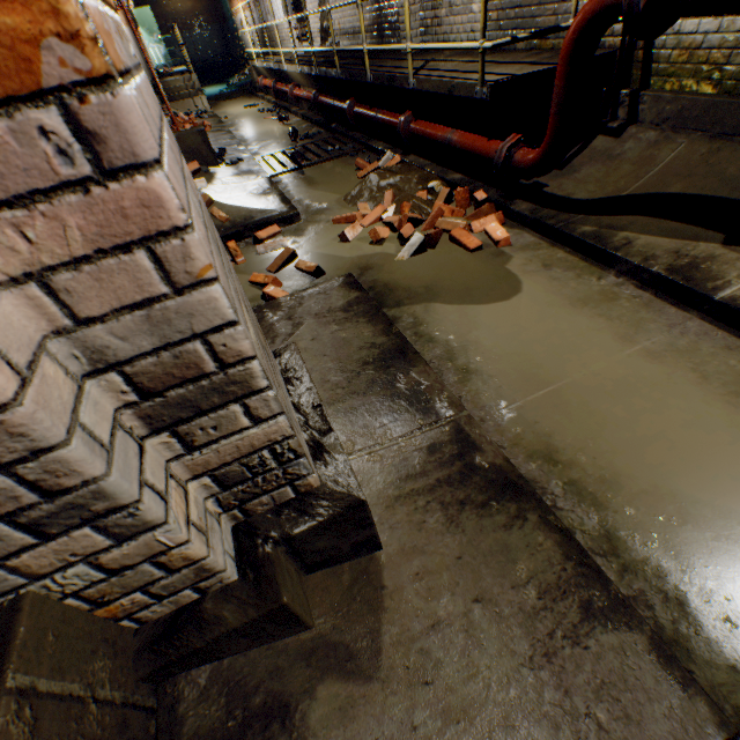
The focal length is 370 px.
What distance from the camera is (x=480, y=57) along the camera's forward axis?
10.2 feet

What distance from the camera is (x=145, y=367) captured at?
696 mm

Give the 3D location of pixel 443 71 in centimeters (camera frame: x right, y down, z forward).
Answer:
(82, -335, 414)

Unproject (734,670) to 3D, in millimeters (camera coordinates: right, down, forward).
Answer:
(1124, 924, 1140)

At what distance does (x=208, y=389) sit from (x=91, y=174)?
0.42m

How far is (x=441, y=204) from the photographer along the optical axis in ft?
12.2

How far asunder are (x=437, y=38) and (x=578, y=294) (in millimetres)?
5433

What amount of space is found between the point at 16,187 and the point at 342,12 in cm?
1060

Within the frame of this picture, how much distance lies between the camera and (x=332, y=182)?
5098 mm

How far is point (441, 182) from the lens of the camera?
4262 millimetres

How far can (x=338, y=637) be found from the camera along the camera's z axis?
1.12 meters

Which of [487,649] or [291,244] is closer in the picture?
[487,649]

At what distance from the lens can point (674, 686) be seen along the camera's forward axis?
41.1 inches

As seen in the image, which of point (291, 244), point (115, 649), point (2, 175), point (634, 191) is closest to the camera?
point (2, 175)

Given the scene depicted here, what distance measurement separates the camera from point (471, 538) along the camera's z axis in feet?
4.57

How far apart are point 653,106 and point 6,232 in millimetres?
4575

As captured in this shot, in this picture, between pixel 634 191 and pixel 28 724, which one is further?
pixel 634 191

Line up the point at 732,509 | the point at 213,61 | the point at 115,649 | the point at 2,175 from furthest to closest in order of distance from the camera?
the point at 213,61, the point at 732,509, the point at 115,649, the point at 2,175

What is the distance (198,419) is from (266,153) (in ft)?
24.7

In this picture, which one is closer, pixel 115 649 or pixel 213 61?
pixel 115 649

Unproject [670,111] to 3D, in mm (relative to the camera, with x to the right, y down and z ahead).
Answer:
(2555, -2200, 3150)

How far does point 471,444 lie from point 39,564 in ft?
4.83

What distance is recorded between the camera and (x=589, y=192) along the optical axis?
3.24m
